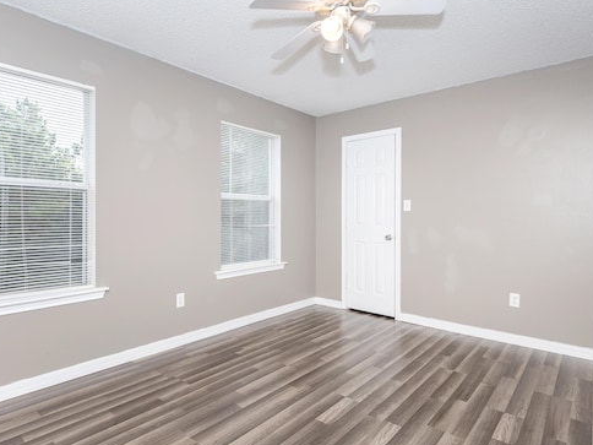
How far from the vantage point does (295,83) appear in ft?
12.1

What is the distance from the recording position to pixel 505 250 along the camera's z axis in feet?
11.7

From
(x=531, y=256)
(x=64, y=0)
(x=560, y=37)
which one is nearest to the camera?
(x=64, y=0)

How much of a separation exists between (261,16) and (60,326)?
2.58m

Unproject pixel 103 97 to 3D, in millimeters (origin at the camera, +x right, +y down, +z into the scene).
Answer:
(-1495, -966, 2713)

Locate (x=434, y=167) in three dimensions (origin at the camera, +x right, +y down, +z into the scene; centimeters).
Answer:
(147, -59, 398)

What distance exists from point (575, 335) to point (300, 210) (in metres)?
2.97

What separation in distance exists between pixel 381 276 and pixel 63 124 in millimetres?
3524

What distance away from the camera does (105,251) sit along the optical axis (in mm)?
2733

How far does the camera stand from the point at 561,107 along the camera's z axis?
130 inches

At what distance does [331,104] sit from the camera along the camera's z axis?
4385mm

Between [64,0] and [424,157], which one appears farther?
[424,157]

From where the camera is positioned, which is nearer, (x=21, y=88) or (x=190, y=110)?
(x=21, y=88)

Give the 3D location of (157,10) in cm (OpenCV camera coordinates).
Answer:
(-93, -141, 235)

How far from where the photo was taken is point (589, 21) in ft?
8.60

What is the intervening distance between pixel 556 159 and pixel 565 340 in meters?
1.58

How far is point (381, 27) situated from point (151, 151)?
2046mm

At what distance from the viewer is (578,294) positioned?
10.6 feet

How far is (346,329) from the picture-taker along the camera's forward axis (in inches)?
150

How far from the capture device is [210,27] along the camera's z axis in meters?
2.58

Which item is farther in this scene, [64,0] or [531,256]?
[531,256]

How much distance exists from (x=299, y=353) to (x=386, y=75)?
2678mm

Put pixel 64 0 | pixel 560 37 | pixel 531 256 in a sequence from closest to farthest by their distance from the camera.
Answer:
pixel 64 0
pixel 560 37
pixel 531 256
